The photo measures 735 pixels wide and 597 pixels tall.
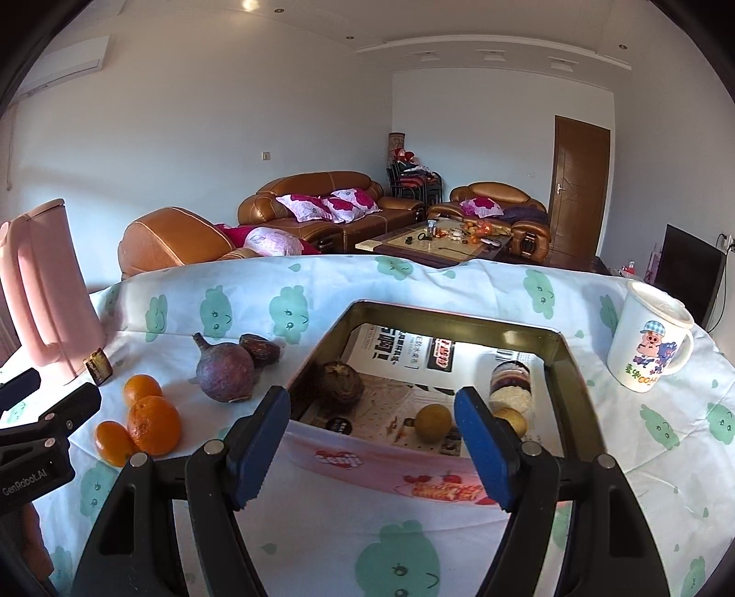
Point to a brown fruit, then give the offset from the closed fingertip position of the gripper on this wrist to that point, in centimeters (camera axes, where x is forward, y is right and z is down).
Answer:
[341,385], offset (6.3, -2.1, 1.1)

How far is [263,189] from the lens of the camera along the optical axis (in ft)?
7.925

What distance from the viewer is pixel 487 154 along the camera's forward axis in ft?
11.293

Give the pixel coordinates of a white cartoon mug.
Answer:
(649, 343)

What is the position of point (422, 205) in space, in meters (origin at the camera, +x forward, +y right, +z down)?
(3.491, 0.692, -1.463)

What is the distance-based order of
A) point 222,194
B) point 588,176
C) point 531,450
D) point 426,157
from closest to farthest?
point 531,450, point 222,194, point 588,176, point 426,157

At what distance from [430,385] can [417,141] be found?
4692 mm

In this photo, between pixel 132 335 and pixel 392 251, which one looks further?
pixel 392 251

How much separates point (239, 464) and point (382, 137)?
4.766 meters

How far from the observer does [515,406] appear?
0.559ft

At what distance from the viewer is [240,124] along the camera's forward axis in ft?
6.471

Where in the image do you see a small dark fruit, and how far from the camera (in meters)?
(260, 349), 0.231 meters

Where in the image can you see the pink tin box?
[566,363]

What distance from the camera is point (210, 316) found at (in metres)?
0.289

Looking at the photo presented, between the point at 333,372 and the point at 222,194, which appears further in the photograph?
the point at 222,194

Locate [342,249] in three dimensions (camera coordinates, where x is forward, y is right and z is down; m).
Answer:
(2.301, -0.230, -0.558)

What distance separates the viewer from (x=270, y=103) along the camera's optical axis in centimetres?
212.4

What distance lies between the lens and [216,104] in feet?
5.501

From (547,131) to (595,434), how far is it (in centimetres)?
456.4

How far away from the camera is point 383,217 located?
2.837 m

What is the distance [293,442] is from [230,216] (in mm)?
2687
